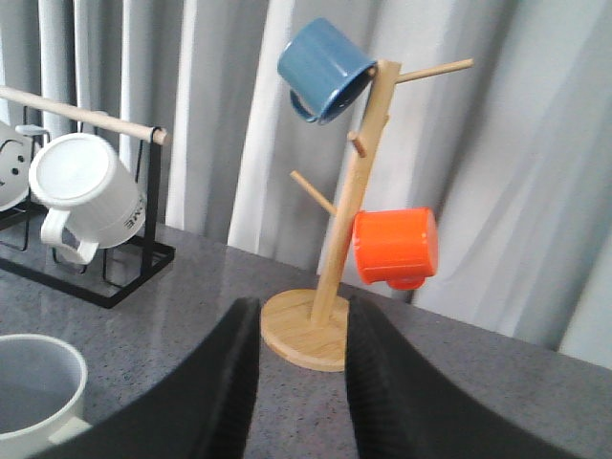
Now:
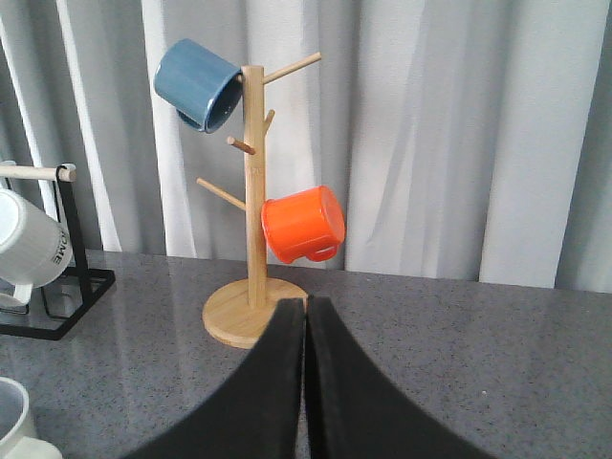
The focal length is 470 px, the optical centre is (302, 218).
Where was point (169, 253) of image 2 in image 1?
[230, 243]
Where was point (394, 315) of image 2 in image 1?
[468, 368]
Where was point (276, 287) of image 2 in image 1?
[339, 306]
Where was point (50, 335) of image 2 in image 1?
[101, 301]
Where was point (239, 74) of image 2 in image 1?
[372, 67]
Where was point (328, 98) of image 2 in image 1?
[444, 116]
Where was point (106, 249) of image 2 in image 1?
[168, 224]
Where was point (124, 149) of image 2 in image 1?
[212, 126]
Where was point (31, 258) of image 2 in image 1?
[105, 216]
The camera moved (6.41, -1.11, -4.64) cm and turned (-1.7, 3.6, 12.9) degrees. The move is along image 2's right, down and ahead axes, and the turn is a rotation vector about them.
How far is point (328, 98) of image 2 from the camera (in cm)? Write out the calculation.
Match in image 1: (444, 116)
Lens distortion: small
With the camera's turn undone = (444, 116) rotated by (1.7, -3.6, -12.9) degrees = (386, 77)
Shift in x = 386 - 328 = 58 px
Pixels from centre = 386 - 302 = 84 px
Depth = (focal length × move right - pixels from centre × move ahead) / shift = (470 × 6.41 - 84 × (-4.64)) / 58 = (3012.7 - (-389.76)) / 58 = 3402.46 / 58 = 58.7 cm
